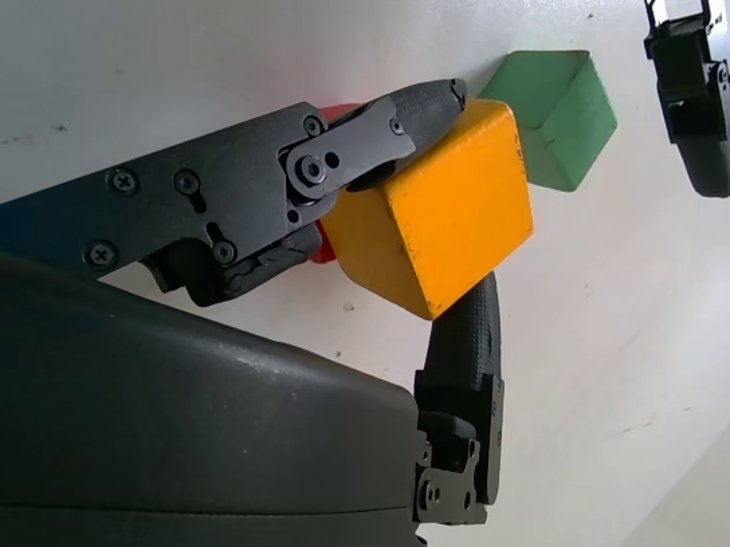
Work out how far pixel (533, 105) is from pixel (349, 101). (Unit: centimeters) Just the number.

8.7

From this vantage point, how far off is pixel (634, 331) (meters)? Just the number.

0.434

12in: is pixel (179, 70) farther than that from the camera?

no

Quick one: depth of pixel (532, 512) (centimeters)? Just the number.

42.2

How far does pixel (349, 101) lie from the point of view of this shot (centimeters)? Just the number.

22.4

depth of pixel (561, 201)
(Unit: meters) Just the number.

0.331

